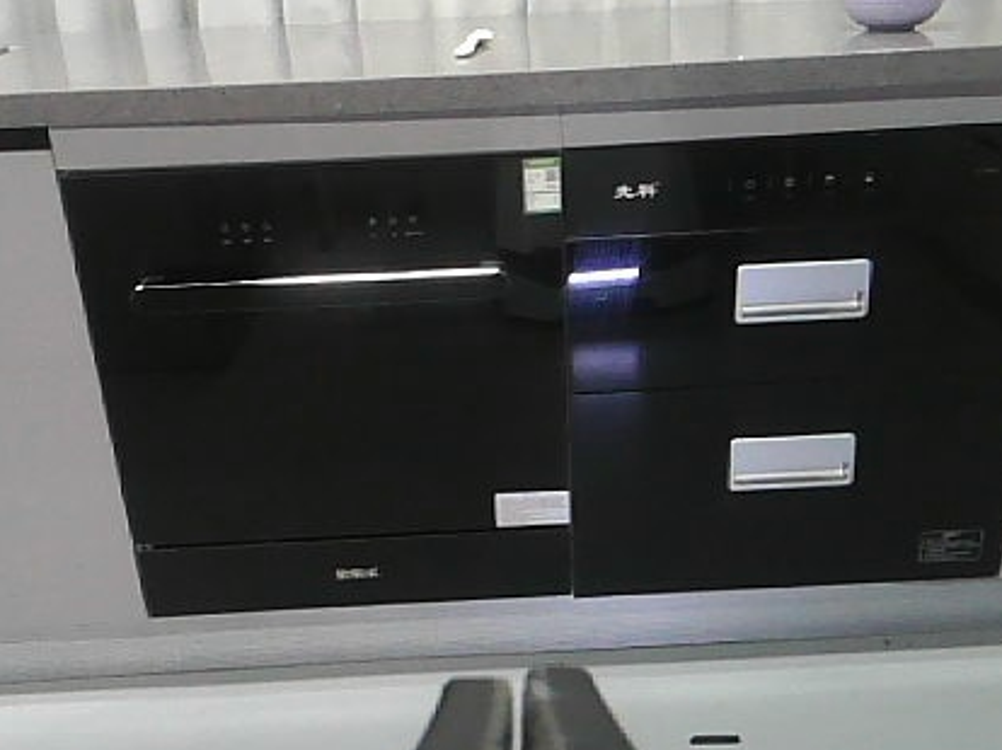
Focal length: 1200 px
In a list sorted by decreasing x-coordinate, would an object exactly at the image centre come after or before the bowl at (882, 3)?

after

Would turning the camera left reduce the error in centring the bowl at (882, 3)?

no

